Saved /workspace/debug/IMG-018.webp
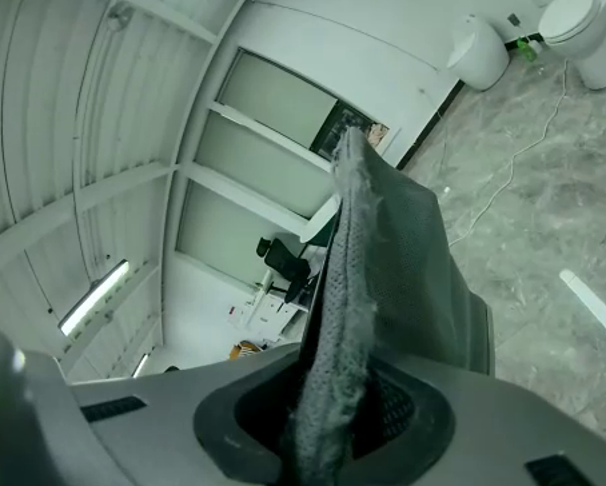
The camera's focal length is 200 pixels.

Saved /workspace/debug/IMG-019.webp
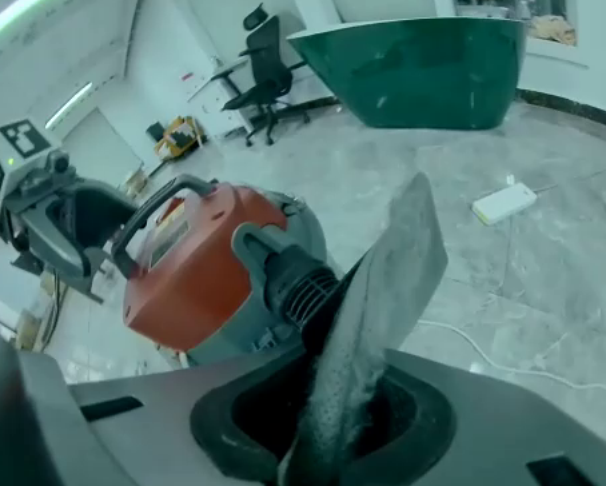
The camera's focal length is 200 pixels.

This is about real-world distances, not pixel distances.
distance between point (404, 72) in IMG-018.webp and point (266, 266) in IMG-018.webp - 3.4 metres.
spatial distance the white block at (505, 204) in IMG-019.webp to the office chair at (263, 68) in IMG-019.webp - 2.0 metres.
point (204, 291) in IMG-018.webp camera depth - 3.7 metres.
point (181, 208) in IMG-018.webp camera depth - 3.1 metres.
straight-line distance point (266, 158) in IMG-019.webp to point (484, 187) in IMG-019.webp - 1.4 metres.
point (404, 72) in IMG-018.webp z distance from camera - 1.7 metres.
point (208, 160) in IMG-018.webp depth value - 2.7 metres.
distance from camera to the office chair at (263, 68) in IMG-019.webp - 1.5 metres.
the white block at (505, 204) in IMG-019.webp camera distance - 0.4 metres.
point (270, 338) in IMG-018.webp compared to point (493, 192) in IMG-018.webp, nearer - Point (493, 192) in IMG-018.webp.
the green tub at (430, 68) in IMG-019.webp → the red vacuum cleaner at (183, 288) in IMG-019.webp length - 1.1 metres.
